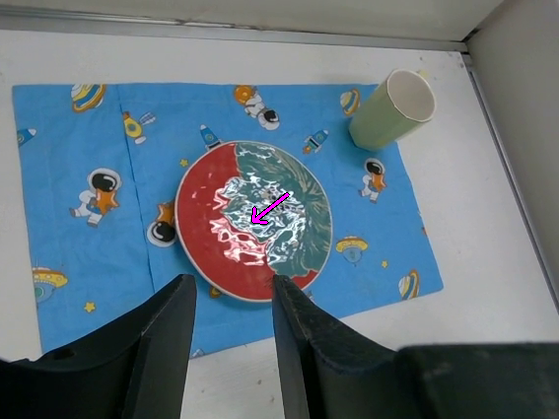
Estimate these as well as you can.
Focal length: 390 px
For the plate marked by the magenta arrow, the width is 8.5 inches.
